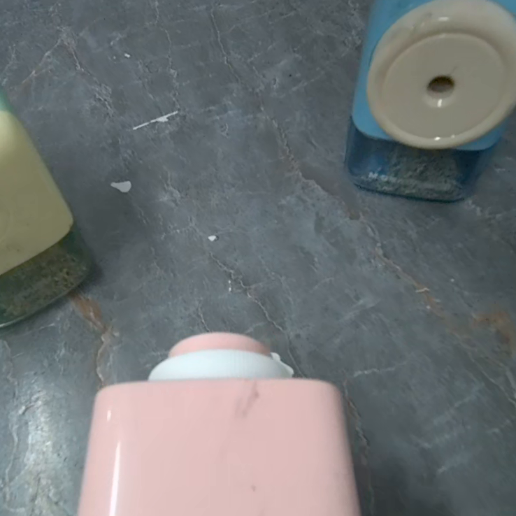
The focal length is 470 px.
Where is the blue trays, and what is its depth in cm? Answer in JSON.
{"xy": [409, 172], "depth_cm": 19.4}
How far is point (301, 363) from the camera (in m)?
0.178
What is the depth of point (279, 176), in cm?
22.4
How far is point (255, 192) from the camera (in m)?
0.221
